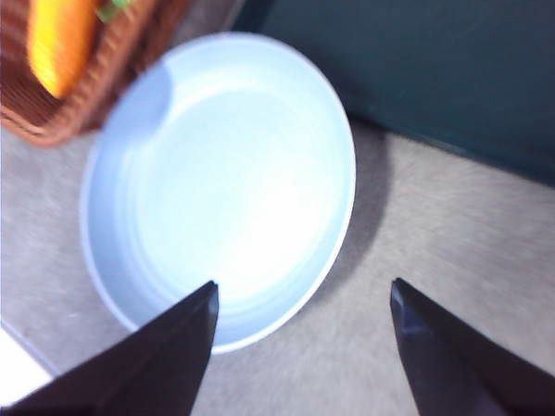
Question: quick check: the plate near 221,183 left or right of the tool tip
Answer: Left

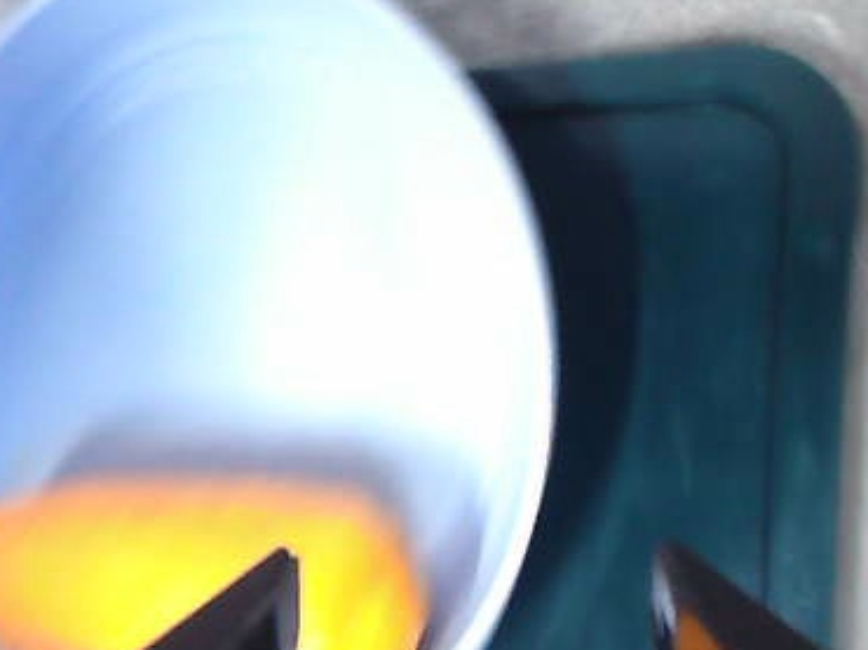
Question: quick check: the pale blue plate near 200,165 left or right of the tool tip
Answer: Left

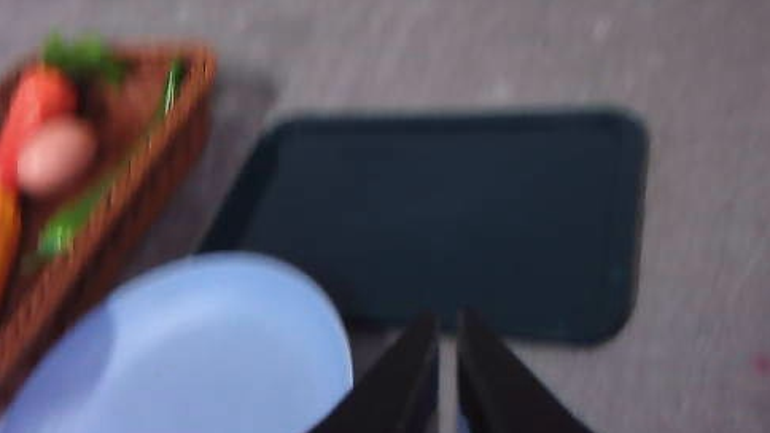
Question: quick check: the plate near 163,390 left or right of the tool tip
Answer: Left

